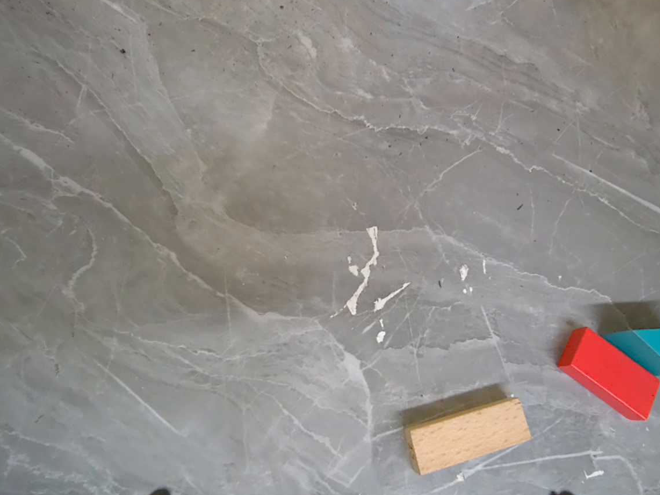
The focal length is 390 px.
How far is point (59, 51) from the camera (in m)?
0.264
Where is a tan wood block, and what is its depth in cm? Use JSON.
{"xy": [451, 440], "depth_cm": 23.1}
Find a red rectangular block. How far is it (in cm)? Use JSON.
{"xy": [594, 362], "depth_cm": 25.4}
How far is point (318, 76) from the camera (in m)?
0.292
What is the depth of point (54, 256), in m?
0.233
